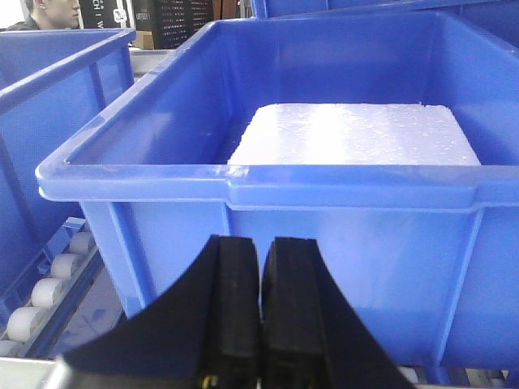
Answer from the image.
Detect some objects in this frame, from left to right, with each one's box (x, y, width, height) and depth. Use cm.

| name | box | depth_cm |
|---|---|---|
| blue plastic bin | [0, 29, 135, 298] | 41.4 |
| roller conveyor | [0, 219, 122, 140] | 38.6 |
| roller conveyor | [35, 236, 400, 153] | 7.5 |
| blue plastic bin | [36, 11, 483, 358] | 23.6 |
| white foam block | [228, 103, 252, 62] | 46.1 |

